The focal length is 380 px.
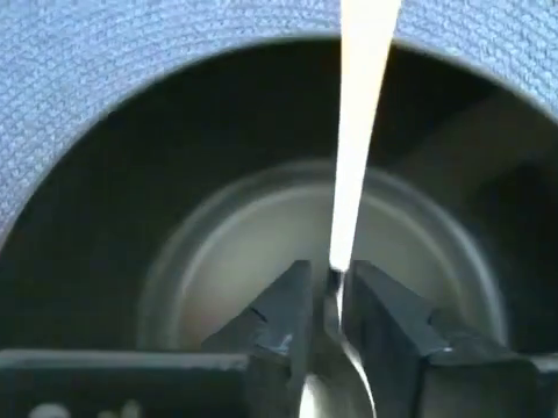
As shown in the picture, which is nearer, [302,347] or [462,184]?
[302,347]

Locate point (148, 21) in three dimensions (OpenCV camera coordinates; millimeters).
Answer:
(-59, -84, 172)

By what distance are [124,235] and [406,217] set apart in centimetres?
10.9

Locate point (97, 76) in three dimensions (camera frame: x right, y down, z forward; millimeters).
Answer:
(-81, -60, 172)

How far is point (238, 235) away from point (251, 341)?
0.094m

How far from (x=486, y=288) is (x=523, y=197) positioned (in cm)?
3.7

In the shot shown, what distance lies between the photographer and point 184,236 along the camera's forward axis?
0.154m

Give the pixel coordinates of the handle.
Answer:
[362, 105]

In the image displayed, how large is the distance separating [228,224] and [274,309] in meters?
0.085

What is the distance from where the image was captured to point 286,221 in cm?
15.3

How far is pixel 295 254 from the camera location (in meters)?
0.149

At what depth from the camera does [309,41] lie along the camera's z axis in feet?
0.389

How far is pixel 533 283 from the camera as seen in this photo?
0.127 meters

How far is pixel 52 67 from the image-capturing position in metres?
0.176

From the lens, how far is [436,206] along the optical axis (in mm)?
143

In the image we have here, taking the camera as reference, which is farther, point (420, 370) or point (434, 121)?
point (434, 121)

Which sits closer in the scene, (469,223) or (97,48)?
(469,223)

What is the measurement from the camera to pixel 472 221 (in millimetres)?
137
